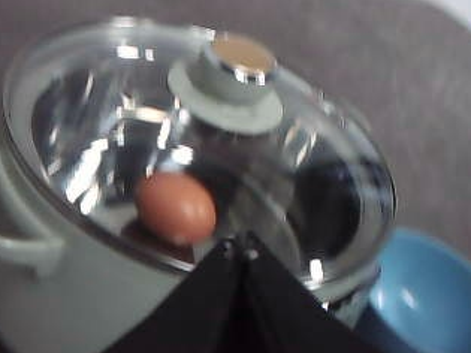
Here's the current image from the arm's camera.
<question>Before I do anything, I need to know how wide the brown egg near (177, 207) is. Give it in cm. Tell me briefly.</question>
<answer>Best guess: 4.9 cm.</answer>
